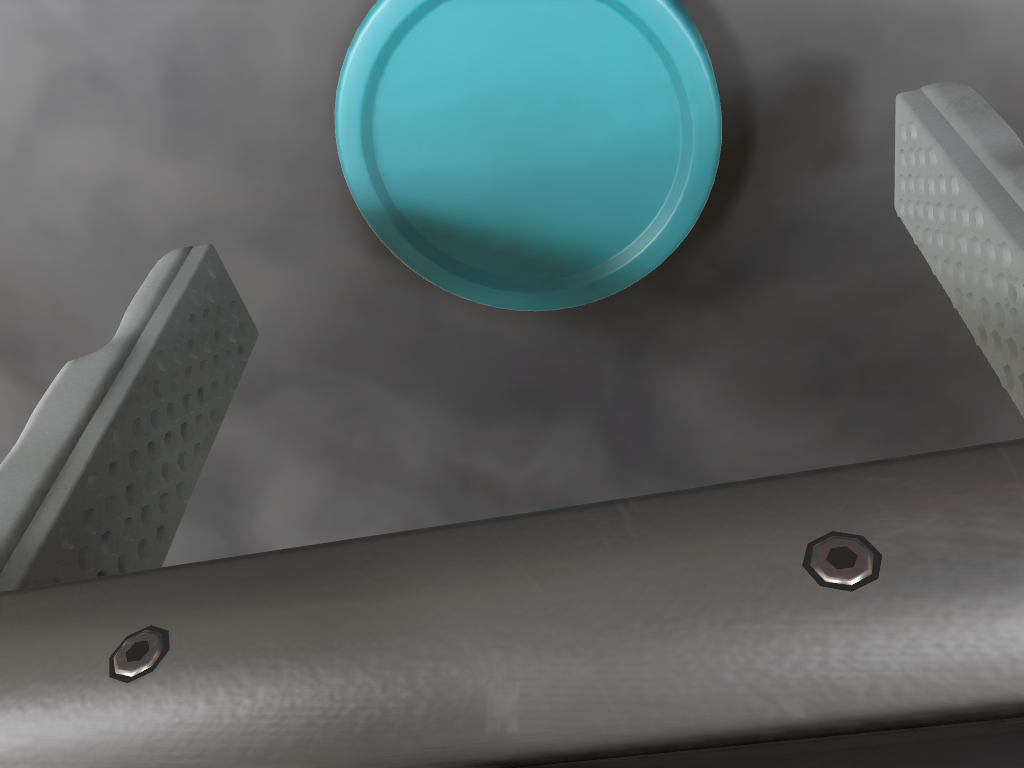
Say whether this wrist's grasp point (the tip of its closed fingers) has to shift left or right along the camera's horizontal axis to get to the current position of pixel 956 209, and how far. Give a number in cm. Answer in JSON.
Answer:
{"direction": "right", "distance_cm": 5.2}

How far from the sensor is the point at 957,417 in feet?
0.661

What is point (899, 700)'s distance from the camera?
0.051 m

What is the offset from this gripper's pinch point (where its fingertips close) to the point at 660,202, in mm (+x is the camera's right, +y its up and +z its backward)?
(22, 8, -20)

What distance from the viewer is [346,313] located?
20.1 cm

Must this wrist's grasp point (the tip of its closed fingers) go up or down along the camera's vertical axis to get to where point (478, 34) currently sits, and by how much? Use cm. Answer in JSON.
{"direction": "up", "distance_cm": 3.3}

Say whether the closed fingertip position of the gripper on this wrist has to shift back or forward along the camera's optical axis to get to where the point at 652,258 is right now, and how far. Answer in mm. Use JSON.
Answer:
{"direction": "forward", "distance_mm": 25}

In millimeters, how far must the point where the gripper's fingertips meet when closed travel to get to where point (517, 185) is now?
24

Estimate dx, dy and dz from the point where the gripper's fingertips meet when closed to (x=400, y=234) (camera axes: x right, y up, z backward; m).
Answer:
(-0.027, 0.003, -0.028)

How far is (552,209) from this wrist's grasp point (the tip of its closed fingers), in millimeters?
24

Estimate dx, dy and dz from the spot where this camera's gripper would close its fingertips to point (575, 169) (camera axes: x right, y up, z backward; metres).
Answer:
(0.006, 0.013, -0.018)

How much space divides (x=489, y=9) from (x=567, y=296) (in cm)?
5.6

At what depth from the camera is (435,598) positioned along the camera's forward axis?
0.064 metres

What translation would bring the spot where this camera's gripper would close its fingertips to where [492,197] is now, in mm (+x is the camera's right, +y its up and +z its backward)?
(-9, 9, -23)

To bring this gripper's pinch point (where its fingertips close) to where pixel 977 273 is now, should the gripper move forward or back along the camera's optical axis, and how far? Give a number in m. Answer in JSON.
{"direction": "back", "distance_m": 0.037}

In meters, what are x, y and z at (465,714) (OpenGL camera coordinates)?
(-0.003, -0.021, -0.057)

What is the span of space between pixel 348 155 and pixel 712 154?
66mm

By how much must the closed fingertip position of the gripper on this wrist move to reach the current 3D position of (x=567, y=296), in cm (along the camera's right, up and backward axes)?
(0.6, -0.9, -3.2)

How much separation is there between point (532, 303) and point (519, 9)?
0.185ft

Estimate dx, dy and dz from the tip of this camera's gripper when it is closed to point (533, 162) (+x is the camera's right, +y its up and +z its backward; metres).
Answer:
(-0.001, 0.015, -0.018)
